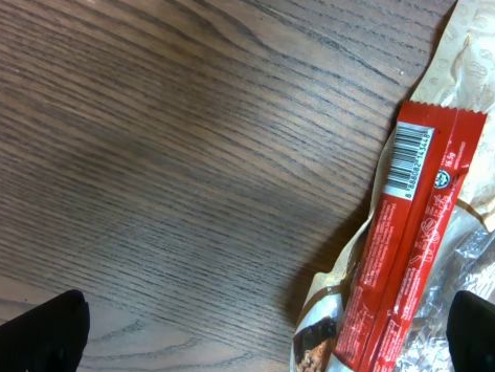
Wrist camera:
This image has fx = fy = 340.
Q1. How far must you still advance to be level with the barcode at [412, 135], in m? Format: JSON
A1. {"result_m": 0.073}

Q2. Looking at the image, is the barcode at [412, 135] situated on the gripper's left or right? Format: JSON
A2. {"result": "right"}

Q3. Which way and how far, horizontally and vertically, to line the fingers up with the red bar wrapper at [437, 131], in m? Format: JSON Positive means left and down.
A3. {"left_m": -0.075, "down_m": -0.031}

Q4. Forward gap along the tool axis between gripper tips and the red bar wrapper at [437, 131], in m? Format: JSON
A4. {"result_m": 0.069}

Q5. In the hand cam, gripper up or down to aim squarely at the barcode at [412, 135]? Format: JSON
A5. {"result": "up"}

